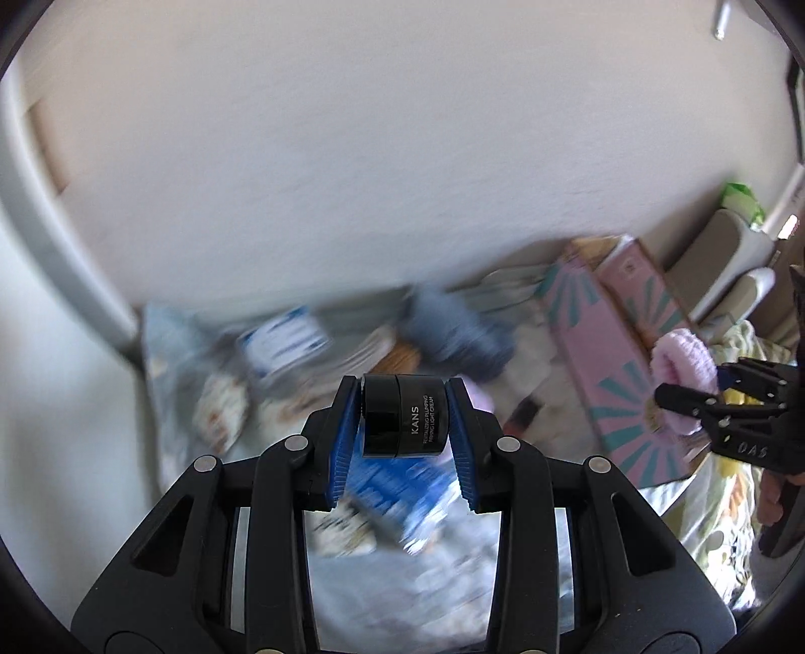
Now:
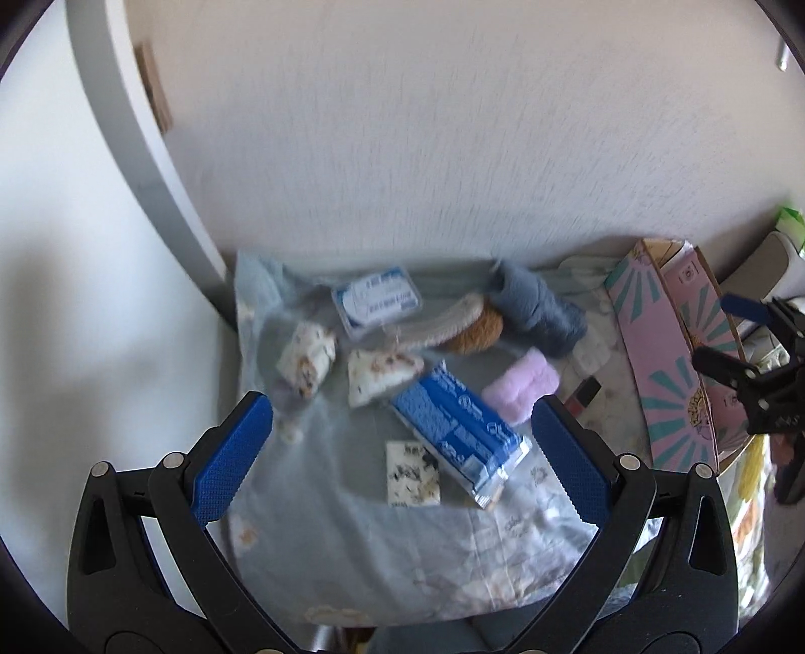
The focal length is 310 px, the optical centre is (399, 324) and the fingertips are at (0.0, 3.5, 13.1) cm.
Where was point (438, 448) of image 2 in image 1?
[360, 495]
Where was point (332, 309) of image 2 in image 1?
[239, 358]
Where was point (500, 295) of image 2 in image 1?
[409, 325]
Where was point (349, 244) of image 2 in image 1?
[253, 287]
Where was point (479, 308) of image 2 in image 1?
[389, 342]
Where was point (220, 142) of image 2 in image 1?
[118, 195]
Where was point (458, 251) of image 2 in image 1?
[366, 281]
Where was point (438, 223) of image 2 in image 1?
[336, 255]
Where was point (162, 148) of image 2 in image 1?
[61, 207]
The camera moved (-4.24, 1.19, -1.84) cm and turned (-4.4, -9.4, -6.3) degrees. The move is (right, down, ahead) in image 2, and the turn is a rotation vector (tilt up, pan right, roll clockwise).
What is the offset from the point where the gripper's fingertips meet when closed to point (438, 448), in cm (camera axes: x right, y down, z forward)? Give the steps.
In image 1: (360, 495)
Lens distortion: too large to triangulate
Depth ≈ 25.6 cm
Right of the camera ≈ 3.4 cm
Down from the camera ≈ 10.9 cm
Offset = (right, down, depth) − fingertips = (3.4, 10.9, 25.6) − (0.0, 3.5, 13.1) = (3.4, 7.4, 12.5) cm
Would the fingertips close on that exact spot? no
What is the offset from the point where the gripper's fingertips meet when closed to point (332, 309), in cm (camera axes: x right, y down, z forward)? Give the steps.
In image 1: (239, 358)
Lens distortion: too large to triangulate
Depth ≈ 35.0 cm
Right of the camera = (x − centre x) × depth / focal length = (332 − 399) × 35.0 / 310 = -7.6 cm
Down from the camera = (y − centre y) × depth / focal length = (309 − 324) × 35.0 / 310 = -1.7 cm
Offset = (right, down, depth) − fingertips = (-7.6, -1.7, 35.0) − (0.0, 3.5, 13.1) = (-7.6, -5.2, 21.9) cm
Would the fingertips close on that exact spot? no
